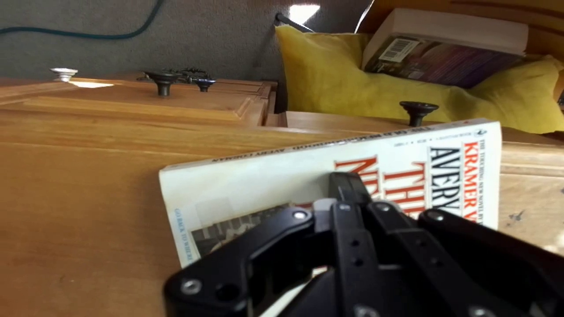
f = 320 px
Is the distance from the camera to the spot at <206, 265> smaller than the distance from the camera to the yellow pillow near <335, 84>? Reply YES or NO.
YES
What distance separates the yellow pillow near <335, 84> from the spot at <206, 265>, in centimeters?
36.4 centimeters
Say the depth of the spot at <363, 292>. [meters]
0.075 meters
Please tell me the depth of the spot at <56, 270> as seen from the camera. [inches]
8.1 inches
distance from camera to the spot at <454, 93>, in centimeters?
46.2 centimeters
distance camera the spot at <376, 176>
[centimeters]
16.8 centimeters
